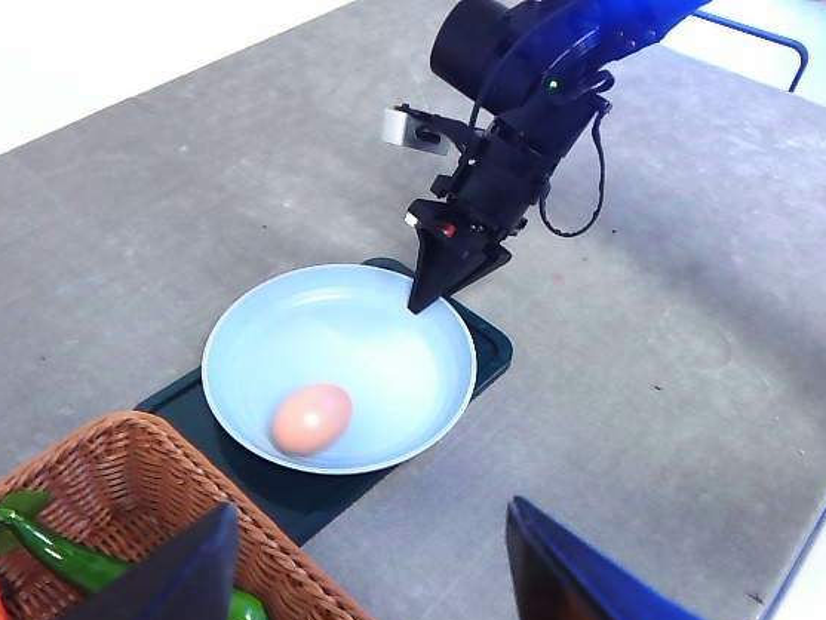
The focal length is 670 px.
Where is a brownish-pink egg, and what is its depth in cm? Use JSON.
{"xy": [310, 419], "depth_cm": 45.5}
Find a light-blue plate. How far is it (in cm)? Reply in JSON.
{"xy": [334, 325], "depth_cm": 55.8}
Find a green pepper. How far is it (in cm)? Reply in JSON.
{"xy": [82, 561], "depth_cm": 38.3}
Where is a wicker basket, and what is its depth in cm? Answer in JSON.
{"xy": [156, 475], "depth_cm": 42.5}
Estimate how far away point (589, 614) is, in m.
0.088
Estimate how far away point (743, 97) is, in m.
0.836
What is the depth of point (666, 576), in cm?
43.0
